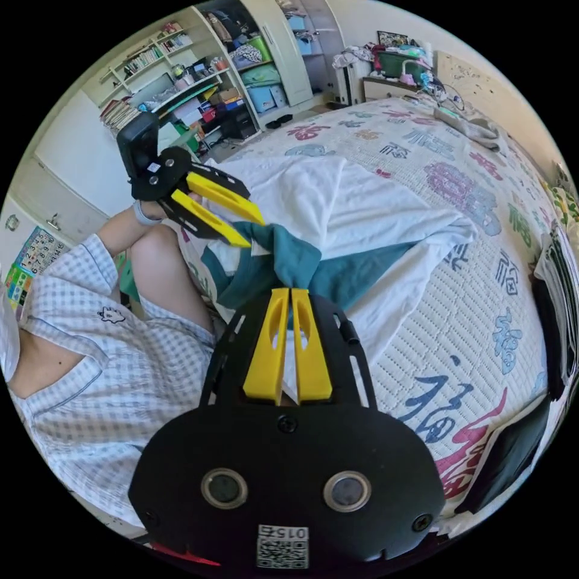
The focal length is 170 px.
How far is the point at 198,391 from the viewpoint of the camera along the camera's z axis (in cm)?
27.8

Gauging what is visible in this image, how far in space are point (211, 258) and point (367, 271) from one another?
191mm

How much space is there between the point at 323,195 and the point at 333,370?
0.227 metres

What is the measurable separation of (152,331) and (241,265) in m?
0.288

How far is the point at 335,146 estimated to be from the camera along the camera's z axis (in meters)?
0.246

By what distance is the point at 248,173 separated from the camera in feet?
0.888

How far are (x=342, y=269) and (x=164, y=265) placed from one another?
38.2cm

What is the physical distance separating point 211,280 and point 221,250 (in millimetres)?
55

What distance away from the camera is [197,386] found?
0.285 meters

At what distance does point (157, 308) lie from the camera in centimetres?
33.8

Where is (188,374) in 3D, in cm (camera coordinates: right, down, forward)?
(-20.7, 16.6, 28.7)

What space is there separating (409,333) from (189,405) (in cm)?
36.8

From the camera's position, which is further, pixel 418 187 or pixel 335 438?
pixel 418 187

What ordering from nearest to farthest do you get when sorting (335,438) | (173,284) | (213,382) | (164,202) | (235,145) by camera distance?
(335,438) → (213,382) → (164,202) → (173,284) → (235,145)

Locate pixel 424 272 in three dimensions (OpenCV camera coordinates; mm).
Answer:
(146, -23, 149)

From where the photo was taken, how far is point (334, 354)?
0.235 ft

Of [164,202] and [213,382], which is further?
[164,202]

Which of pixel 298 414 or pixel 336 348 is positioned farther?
pixel 336 348

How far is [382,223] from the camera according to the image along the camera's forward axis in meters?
0.177

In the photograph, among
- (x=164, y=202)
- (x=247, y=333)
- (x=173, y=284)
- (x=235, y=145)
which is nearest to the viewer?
(x=247, y=333)

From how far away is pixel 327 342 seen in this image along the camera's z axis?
0.077 meters

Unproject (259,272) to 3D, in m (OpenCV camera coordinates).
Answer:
(-0.034, -0.023, 0.190)

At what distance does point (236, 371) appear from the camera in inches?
2.56
